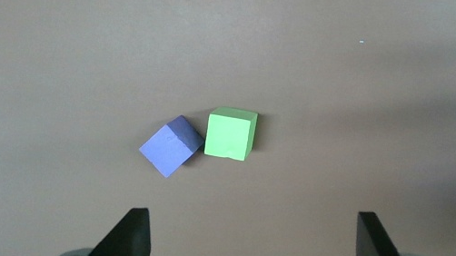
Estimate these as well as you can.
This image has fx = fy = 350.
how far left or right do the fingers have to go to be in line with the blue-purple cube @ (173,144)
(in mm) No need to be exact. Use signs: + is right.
-139
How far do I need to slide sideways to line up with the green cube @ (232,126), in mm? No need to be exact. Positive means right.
-52
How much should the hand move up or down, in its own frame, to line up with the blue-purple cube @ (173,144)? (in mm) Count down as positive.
38
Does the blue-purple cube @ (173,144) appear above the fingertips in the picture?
yes
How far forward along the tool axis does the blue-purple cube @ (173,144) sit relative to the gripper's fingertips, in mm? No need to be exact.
344
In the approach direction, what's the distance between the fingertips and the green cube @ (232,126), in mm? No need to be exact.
333
